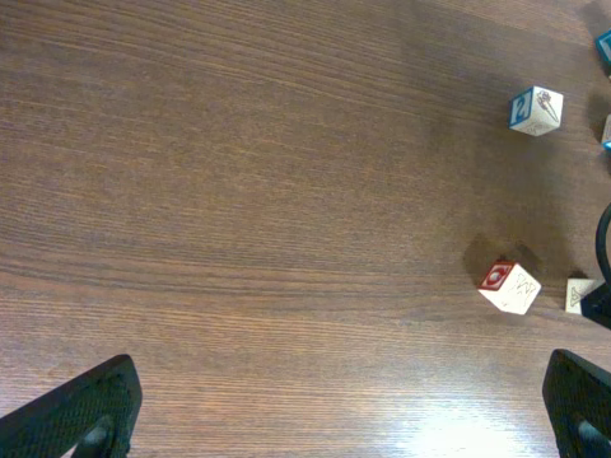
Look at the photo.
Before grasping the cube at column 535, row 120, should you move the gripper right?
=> Yes.
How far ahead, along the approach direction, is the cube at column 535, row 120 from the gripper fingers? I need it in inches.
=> 11.2 in.
